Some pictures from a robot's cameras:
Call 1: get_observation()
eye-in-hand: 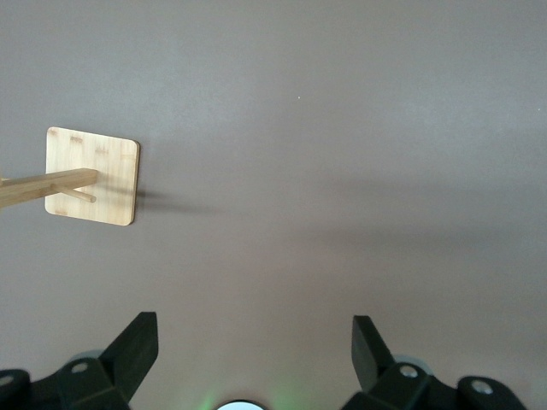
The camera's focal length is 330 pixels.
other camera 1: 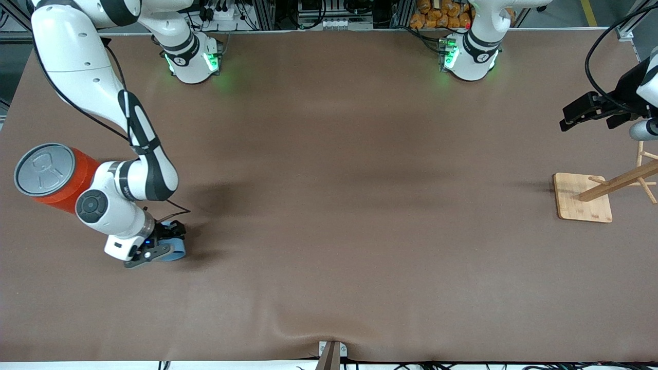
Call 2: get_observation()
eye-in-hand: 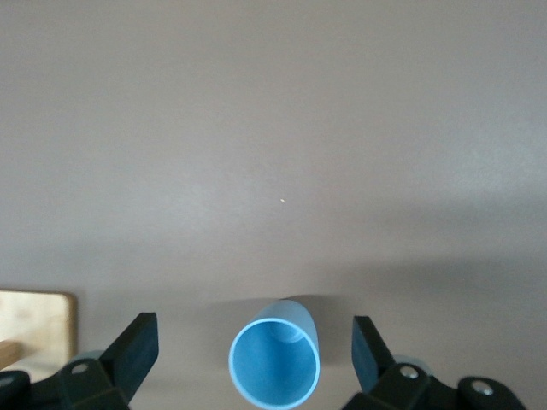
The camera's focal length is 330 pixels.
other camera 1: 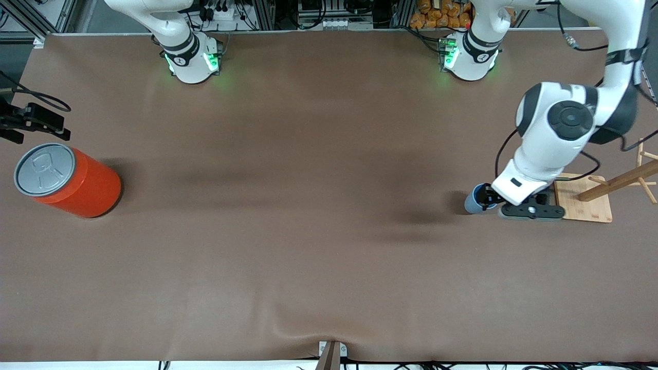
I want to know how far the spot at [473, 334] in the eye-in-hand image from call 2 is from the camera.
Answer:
About 35.3 cm from the camera.
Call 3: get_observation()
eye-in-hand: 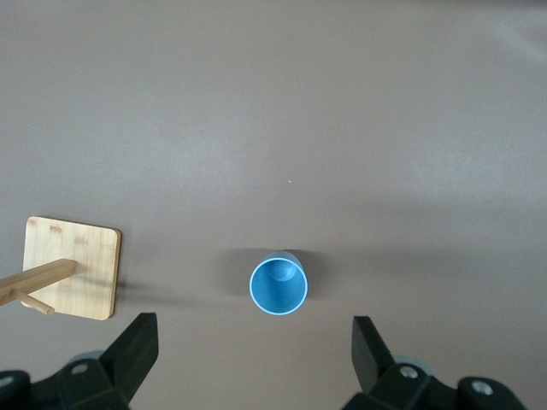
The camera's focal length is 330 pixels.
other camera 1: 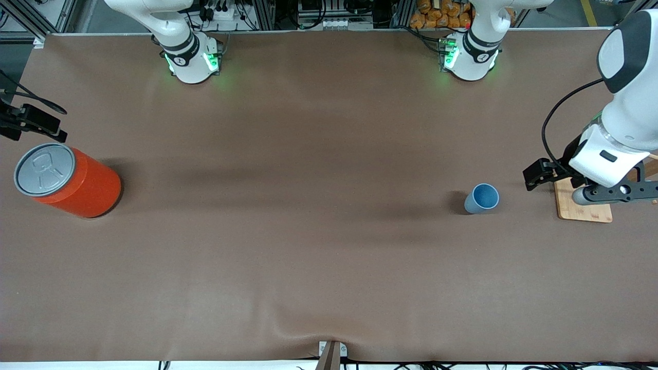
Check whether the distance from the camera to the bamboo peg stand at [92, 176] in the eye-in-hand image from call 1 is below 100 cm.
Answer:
Yes
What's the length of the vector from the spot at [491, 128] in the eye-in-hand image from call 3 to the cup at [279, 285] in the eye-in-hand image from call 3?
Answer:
I get 41.8 cm.
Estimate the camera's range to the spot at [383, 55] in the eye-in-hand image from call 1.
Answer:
The spot at [383, 55] in the eye-in-hand image from call 1 sits about 57.2 cm away.
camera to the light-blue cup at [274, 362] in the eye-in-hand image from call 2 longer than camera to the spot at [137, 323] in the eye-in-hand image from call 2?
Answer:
Yes
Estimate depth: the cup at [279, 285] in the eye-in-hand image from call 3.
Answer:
It's about 54.0 cm away.
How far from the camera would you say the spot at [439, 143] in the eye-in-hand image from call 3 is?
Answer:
The spot at [439, 143] in the eye-in-hand image from call 3 sits about 52.1 cm away.
